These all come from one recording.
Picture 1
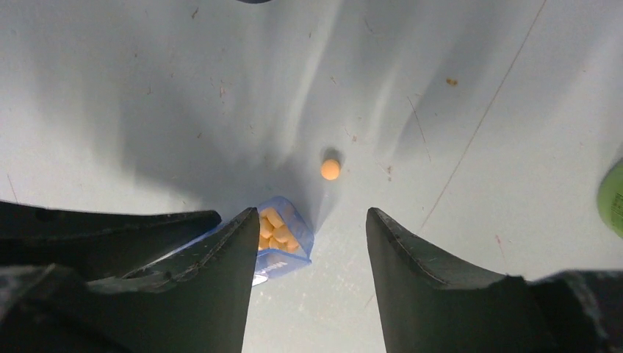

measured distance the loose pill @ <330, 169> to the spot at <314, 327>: 4.7 inches
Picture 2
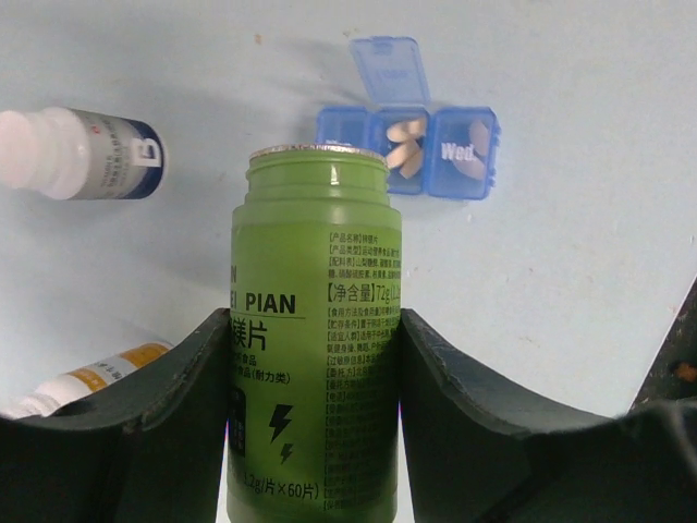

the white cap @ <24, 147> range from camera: 8.7 inches
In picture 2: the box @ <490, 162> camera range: 8.0 inches
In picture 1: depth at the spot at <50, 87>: 7.2 inches
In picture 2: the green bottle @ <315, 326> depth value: 4.6 inches
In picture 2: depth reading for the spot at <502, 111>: 8.6 inches
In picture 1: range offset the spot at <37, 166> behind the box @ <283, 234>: 1.5 inches
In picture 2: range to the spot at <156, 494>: 2.8 inches
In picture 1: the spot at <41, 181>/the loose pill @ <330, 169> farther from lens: the spot at <41, 181>
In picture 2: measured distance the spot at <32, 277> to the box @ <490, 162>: 14.1 inches
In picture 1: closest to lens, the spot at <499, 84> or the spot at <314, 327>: the spot at <499, 84>
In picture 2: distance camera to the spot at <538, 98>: 8.4 inches
